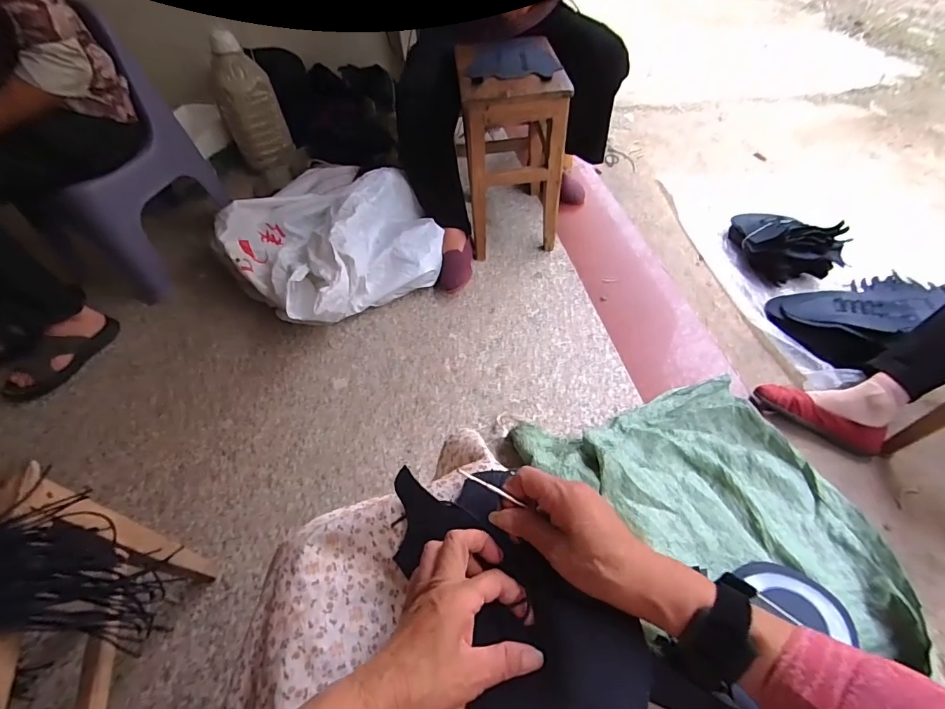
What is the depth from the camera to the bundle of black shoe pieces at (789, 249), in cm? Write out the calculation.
Edge pixels: (729, 227), (851, 239)
True size parallel to the image plane ≈ 31.1 cm
Size in pixels = √((851 - 729)² + (239 - 227)²) = 123 px
Focal length ≈ 450 px
Depth = focal length × true size / size in pixels = 450 × 31.1 / 123 = 113.8 cm
